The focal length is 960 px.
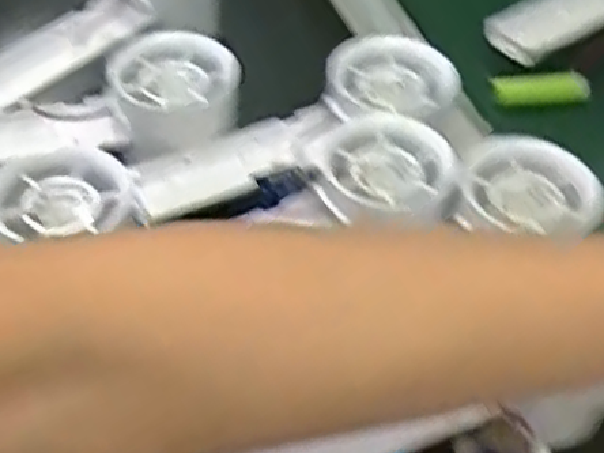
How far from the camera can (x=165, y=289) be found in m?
0.250

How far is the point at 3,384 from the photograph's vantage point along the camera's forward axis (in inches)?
9.29

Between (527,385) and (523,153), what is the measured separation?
14.2cm

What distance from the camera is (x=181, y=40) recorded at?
45.2cm

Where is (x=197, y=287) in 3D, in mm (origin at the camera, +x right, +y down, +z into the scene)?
(-27, 16, 253)

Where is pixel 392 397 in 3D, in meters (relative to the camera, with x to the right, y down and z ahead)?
(0.027, 0.051, 0.285)

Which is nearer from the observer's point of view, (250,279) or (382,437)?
(250,279)

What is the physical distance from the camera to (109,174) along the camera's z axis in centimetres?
40.9

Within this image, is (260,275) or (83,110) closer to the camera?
(260,275)

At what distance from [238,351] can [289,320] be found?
16 millimetres

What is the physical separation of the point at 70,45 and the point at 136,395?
0.917 ft

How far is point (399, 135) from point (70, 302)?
0.212 metres

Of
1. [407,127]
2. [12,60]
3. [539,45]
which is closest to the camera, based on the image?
[407,127]

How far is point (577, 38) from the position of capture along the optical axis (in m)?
0.541

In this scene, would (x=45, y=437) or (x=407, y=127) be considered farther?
(x=407, y=127)

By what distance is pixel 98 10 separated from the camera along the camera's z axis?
1.649ft

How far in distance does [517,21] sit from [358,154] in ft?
0.581

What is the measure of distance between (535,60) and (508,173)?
152 mm

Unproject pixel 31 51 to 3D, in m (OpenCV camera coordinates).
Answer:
(-0.139, -0.091, 0.491)

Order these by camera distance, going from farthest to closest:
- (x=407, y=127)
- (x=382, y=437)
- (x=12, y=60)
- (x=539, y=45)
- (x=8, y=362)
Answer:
1. (x=539, y=45)
2. (x=12, y=60)
3. (x=407, y=127)
4. (x=382, y=437)
5. (x=8, y=362)

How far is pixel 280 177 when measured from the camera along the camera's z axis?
41.5cm

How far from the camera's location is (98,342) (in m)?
0.246

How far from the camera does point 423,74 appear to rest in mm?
456
